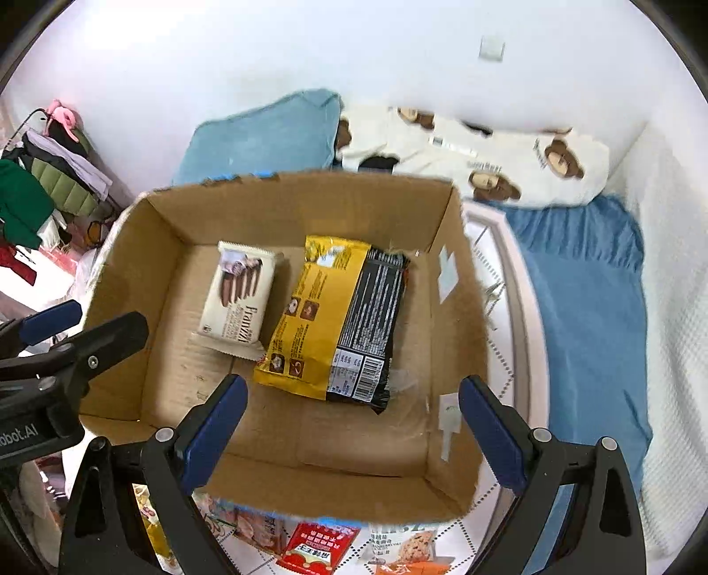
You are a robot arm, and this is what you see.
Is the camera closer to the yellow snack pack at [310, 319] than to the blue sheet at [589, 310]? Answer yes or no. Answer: Yes.
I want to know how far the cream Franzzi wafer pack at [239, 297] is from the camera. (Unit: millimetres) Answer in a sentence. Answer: The cream Franzzi wafer pack at [239, 297] lies at roughly 247 mm from the camera.
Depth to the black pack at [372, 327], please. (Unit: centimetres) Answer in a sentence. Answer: In this image, the depth of the black pack at [372, 327] is roughly 22.2 cm.
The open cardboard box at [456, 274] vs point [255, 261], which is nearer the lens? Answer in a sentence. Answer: Comparing the open cardboard box at [456, 274] with point [255, 261], the nearer to the camera is the open cardboard box at [456, 274].
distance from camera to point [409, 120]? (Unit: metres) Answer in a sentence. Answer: Point [409, 120] has a depth from the camera of 0.760 m.
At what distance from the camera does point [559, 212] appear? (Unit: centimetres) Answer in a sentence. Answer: In this image, the depth of point [559, 212] is roughly 66.7 cm.
